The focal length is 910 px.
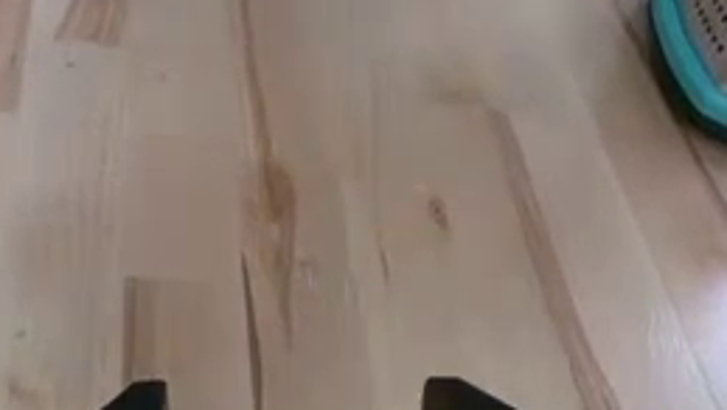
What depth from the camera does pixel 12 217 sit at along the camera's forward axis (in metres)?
0.32

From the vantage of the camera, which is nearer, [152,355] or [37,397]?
[37,397]

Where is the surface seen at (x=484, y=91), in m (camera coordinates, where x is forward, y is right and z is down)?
(0.449, 0.055, -0.053)

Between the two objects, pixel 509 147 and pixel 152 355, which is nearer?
pixel 152 355

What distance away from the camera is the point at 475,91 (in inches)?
17.60

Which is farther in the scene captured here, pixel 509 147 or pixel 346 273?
pixel 509 147

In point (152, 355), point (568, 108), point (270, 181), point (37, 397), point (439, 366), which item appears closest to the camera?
point (37, 397)

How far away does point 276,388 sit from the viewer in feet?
1.00

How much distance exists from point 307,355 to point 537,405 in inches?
3.33

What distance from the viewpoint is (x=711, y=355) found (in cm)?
37.5

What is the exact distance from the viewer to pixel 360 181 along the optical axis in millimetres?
385

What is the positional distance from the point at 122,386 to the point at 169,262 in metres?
0.06

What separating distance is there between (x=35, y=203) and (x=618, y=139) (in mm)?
272

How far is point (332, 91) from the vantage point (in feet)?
1.37

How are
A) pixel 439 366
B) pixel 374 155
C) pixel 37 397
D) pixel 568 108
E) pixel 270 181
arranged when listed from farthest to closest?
pixel 568 108 → pixel 374 155 → pixel 270 181 → pixel 439 366 → pixel 37 397

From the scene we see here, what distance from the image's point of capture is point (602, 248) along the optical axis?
0.40m

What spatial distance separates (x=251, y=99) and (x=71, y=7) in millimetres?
95

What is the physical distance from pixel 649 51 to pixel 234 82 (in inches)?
9.15

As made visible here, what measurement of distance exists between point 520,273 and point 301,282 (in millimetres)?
91

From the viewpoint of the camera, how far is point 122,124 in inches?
14.50

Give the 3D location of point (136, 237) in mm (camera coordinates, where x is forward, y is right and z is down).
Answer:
(332, -85, 12)

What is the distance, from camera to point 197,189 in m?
0.36

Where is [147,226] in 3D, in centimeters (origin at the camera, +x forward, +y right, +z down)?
(33.6, -8.1, 0.8)
